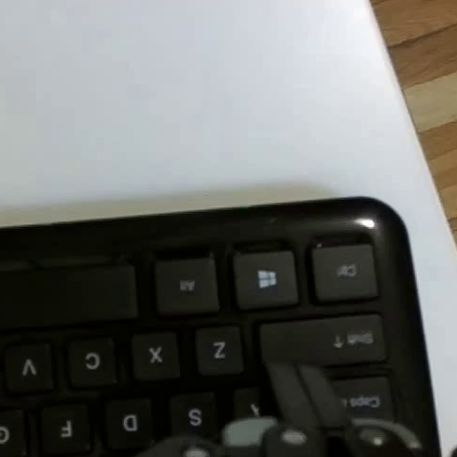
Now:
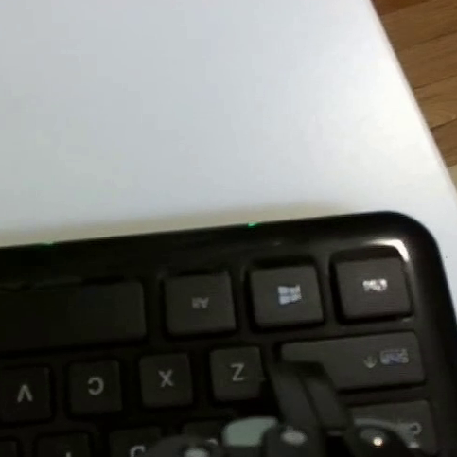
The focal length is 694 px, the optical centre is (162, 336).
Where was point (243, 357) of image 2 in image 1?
[225, 336]
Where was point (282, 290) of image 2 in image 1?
[262, 275]
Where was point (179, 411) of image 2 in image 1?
[167, 384]
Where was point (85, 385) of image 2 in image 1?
[83, 360]
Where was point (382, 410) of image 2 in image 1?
[346, 385]
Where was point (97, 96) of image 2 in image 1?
[91, 71]
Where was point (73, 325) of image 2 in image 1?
[71, 305]
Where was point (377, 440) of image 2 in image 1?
on the gripper
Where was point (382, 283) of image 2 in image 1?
[353, 269]
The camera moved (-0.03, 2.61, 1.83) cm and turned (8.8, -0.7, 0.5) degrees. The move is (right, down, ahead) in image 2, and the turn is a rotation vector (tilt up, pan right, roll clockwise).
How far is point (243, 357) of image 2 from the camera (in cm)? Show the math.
Match in image 1: (225, 336)
Lens distortion: small
Corrected for the turn = (225, 336) rotated by (-8.8, 0.7, -0.5) degrees = (235, 443)
Parallax in y = 443 - 357 = 86 px
Pixels from centre = 443 - 336 = 107 px
Depth = (focal length · move down - pixels from centre · move ahead) / parallax = (694 · 2.61 - 107 · 1.83) / 86 = (1811.34 - 195.81) / 86 = 1615.53 / 86 = 18.8 cm
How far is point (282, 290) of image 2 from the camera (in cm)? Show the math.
Match in image 1: (262, 275)
Lens distortion: small
Corrected for the turn = (262, 275) rotated by (-8.8, 0.7, -0.5) degrees = (270, 381)
Parallax in y = 381 - 290 = 91 px
Pixels from centre = 381 - 336 = 45 px
Depth = (focal length · move down - pixels from centre · move ahead) / parallax = (694 · 2.61 - 45 · 1.83) / 91 = (1811.34 - 82.35) / 91 = 1728.99 / 91 = 19.0 cm
